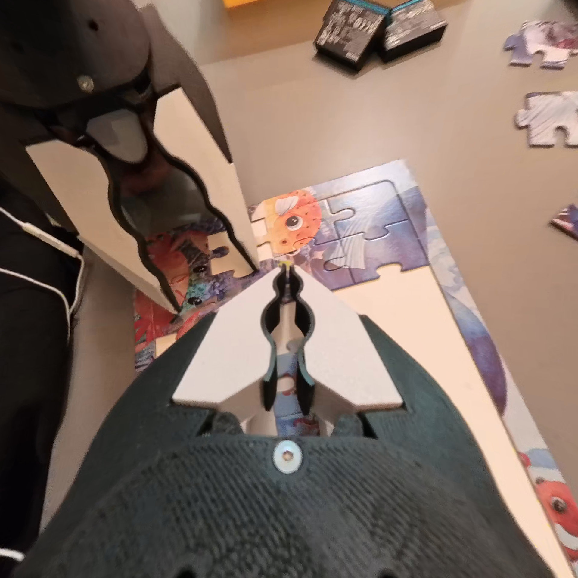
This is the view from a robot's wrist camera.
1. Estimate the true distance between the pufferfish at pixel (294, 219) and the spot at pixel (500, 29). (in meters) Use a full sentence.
The estimated distance from the spot at pixel (500, 29) to the pufferfish at pixel (294, 219) is 0.232 meters.
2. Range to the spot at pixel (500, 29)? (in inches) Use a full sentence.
The estimated depth of the spot at pixel (500, 29) from the camera is 7.7 inches.
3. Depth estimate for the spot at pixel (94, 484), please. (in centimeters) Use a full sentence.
Looking through the camera, the spot at pixel (94, 484) is about 4.9 centimeters away.
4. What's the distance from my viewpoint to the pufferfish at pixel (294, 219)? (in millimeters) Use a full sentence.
From where the picture was taken, the pufferfish at pixel (294, 219) is about 177 millimeters away.
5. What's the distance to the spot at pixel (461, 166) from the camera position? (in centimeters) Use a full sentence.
The camera sees the spot at pixel (461, 166) at a depth of 16.8 centimeters.
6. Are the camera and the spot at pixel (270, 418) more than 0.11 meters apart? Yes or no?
yes
